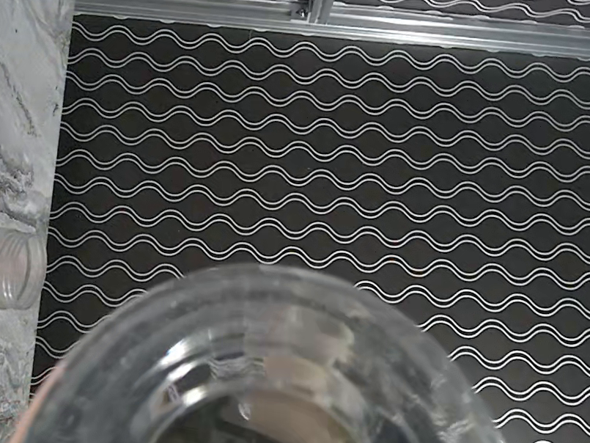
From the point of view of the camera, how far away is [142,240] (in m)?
0.76

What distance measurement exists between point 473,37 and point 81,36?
0.65 meters

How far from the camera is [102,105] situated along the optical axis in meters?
0.78

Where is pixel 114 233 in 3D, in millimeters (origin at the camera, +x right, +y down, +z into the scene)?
(-289, 18, 760)

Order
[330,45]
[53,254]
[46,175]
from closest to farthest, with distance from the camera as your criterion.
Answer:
[46,175] < [53,254] < [330,45]

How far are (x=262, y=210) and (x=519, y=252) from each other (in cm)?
41.4

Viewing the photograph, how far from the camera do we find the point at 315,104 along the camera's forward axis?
0.82 metres

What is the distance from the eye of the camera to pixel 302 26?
0.83 metres

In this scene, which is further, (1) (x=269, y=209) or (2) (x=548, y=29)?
(2) (x=548, y=29)

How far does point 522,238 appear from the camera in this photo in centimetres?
81.8

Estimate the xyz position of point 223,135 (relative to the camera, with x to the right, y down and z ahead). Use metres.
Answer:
(-0.120, -0.131, 0.797)

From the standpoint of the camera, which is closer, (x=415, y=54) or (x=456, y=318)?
(x=456, y=318)

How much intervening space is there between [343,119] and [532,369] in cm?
47.0

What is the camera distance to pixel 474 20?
2.759 feet

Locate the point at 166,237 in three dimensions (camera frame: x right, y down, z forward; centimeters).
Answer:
(-20.9, 2.3, 76.8)

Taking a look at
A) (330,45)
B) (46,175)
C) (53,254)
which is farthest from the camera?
(330,45)

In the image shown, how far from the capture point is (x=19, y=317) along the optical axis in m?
0.65

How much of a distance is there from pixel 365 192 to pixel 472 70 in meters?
0.27

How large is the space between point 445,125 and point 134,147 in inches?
20.02

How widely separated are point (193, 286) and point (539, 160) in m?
0.87

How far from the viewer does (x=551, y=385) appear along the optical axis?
785mm

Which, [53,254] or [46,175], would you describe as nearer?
[46,175]

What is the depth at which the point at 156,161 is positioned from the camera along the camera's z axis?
781mm
